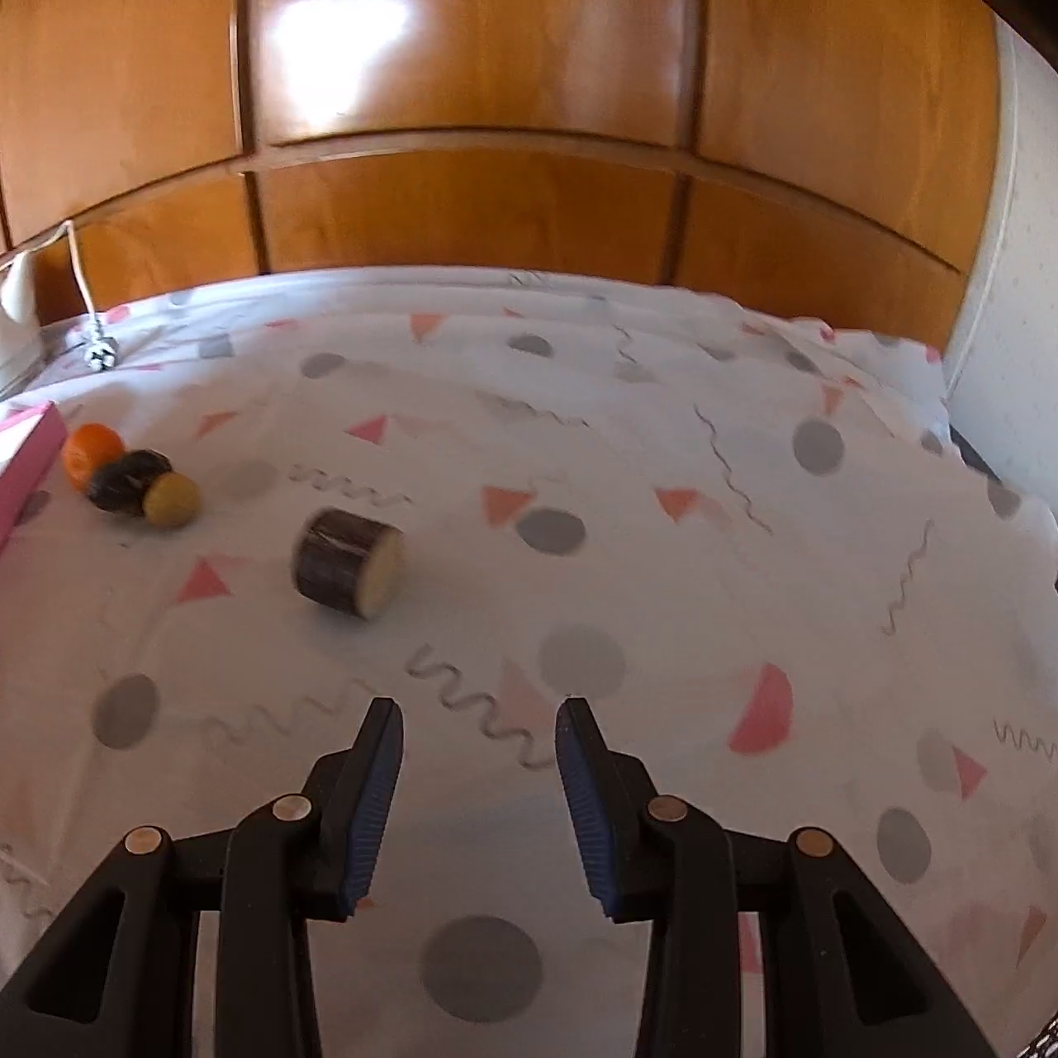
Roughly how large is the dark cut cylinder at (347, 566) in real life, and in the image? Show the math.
True span ≈ 3.4 cm
Edges: (333, 610), (363, 517)
Span in pixels = sqrt((363 - 333)^2 + (610 - 517)^2) = 98 px
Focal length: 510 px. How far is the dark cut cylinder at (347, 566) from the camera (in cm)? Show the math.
Depth = focal length * true span / span in pixels = 510 * 3.4 / 98 = 17.7 cm
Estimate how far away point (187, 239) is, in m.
0.369
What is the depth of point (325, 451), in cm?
25.4
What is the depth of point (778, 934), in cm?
5.5
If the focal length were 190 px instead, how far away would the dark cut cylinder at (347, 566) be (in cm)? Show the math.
Depth = focal length * true span / span in pixels = 190 * 3.4 / 98 = 6.6 cm
